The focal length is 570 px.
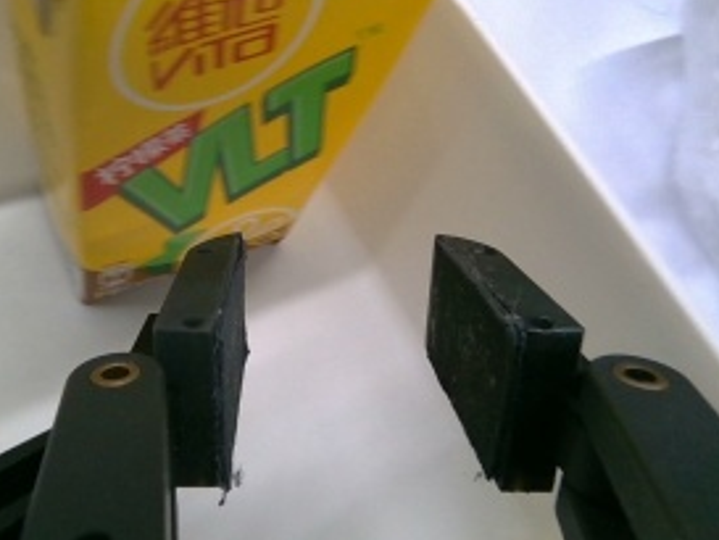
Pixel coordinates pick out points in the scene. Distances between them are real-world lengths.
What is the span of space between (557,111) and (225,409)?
0.229 meters

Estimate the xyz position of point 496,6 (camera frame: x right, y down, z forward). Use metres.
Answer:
(0.063, -0.123, 0.279)

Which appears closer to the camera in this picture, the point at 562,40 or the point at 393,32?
the point at 393,32

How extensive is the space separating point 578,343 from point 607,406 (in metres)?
0.010

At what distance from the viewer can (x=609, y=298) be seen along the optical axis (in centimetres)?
12.9

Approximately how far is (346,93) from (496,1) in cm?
20.0

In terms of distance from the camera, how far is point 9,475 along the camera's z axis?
0.202 feet

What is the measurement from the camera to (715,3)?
0.786 ft

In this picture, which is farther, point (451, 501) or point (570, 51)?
point (570, 51)

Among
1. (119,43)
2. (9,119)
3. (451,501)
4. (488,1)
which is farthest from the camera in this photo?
(488,1)

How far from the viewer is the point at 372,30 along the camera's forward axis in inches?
3.99

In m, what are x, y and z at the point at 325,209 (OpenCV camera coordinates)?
(-0.012, -0.020, 0.190)

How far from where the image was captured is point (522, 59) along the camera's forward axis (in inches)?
10.60

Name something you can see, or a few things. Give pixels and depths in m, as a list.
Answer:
- yellow drink carton [185, 104]: 0.093 m

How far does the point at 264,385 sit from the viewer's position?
16.0 cm

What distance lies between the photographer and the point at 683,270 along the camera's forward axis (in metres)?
0.250

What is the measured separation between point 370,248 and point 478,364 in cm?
10.1

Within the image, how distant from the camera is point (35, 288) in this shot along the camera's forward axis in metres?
0.146
